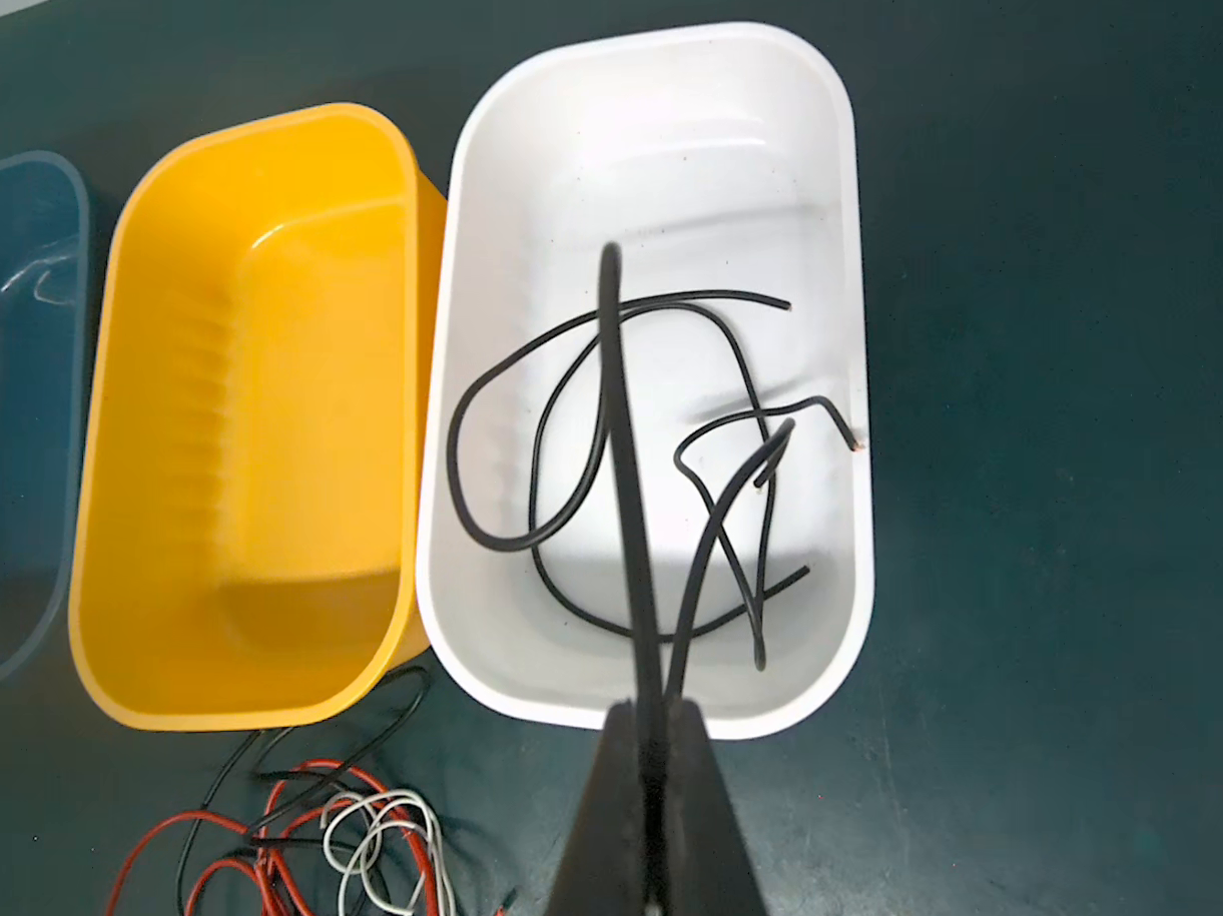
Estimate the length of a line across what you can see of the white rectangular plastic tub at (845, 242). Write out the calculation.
Physical size ≈ 16.8 cm
Opposite edges: (434, 381), (866, 381)
Size in the image = 866 - 434 = 432 px
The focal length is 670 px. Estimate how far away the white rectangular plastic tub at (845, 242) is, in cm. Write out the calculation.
Distance from the camera = focal length · physical size / size in the image = 670 · 16.8 / 432 = 26.1 cm
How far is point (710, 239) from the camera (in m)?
0.324
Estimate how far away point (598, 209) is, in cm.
34.1
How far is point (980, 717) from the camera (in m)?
0.257
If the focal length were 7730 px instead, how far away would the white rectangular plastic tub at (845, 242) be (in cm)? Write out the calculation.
Distance from the camera = focal length · physical size / size in the image = 7730 · 16.8 / 432 = 300.6 cm
